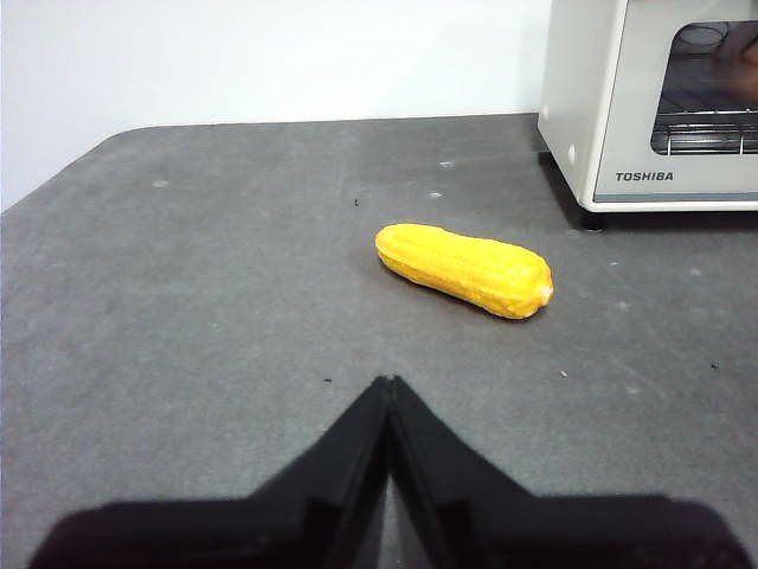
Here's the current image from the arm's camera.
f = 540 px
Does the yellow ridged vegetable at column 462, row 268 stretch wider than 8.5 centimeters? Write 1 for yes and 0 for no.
0
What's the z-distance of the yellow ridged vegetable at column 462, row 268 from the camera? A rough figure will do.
34 centimeters
